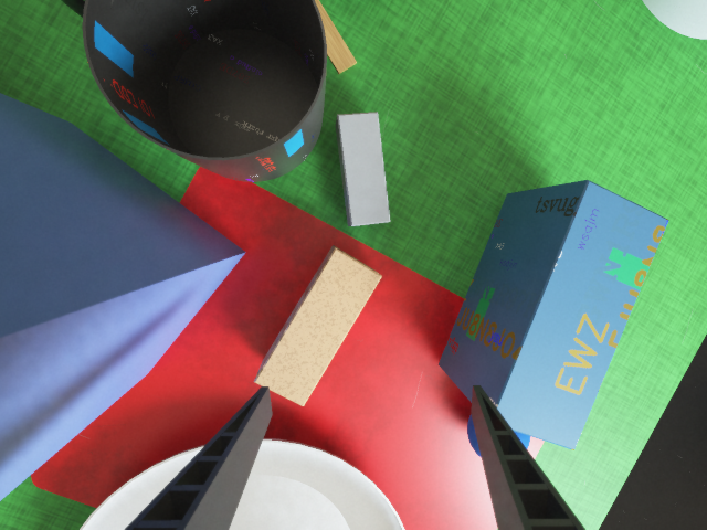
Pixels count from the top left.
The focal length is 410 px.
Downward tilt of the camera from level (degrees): 83 deg
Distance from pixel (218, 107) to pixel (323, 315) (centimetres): 13.0 cm
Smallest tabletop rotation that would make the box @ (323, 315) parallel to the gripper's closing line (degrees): 58 deg
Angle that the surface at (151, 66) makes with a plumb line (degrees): 1 deg
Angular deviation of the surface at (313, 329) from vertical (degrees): 90 deg
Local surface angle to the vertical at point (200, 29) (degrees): 1 deg
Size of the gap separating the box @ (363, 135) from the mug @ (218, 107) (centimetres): 0.7 cm
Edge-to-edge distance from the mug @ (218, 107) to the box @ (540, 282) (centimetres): 12.3 cm
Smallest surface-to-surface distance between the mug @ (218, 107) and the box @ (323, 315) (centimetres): 4.9 cm
